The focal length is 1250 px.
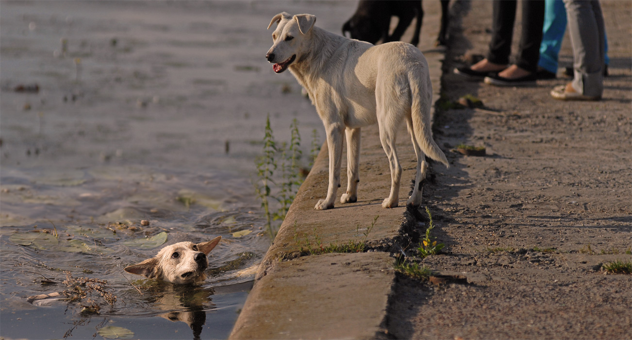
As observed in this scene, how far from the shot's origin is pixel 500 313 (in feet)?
16.5

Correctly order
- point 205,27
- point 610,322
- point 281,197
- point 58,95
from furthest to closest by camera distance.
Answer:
point 205,27 → point 58,95 → point 281,197 → point 610,322

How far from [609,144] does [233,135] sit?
5.55m

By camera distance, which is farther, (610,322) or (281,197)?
(281,197)

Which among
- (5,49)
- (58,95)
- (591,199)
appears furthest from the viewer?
(5,49)

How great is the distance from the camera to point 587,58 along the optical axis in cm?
1252

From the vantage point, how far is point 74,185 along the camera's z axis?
12.1 m

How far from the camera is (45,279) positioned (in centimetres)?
767

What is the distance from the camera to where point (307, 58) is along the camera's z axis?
7844mm

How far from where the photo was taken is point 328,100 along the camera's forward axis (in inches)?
305

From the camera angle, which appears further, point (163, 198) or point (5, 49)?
point (5, 49)

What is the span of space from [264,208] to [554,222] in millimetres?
4115

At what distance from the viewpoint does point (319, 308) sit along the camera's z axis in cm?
517

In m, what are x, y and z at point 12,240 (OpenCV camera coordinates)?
(-2.19, 0.51, 9.05)

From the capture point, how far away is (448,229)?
23.1 feet

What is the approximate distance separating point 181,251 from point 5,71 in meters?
12.3

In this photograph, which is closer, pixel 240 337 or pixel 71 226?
pixel 240 337

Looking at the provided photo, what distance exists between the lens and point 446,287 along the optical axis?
5.54m

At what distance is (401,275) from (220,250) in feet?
11.8

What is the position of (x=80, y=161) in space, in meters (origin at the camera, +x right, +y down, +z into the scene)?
(-2.53, -0.10, 13.44)

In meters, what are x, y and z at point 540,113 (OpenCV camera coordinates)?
(2.27, -0.57, 12.61)

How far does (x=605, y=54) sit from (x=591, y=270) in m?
10.0

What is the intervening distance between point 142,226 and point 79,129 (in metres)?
5.44
